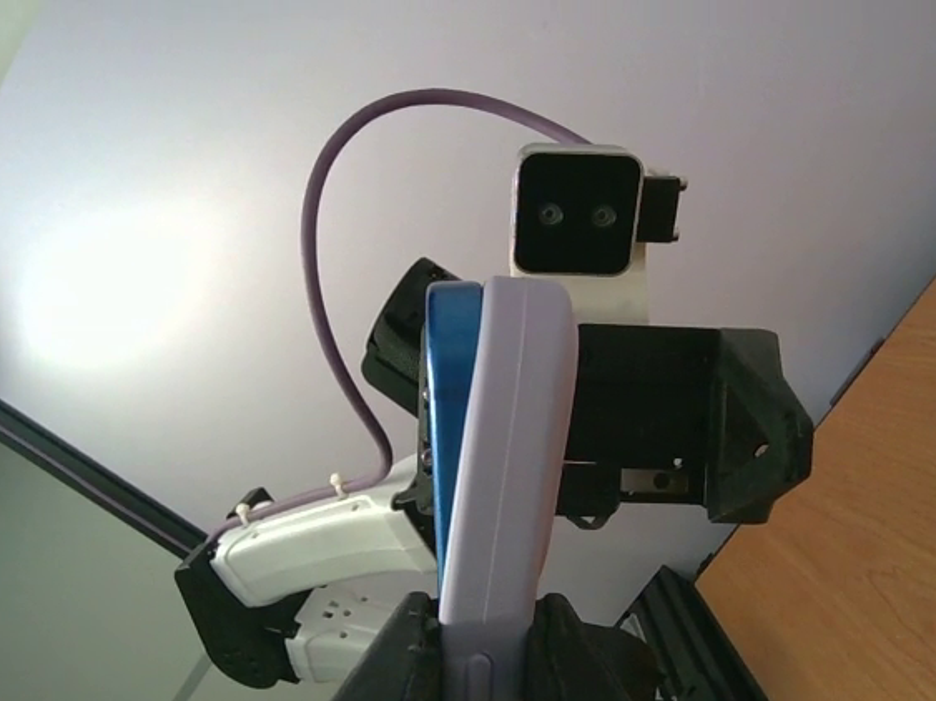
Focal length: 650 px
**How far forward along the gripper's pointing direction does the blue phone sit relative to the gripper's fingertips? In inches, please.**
0.5 in

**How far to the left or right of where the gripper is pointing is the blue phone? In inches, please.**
left 0.2 in

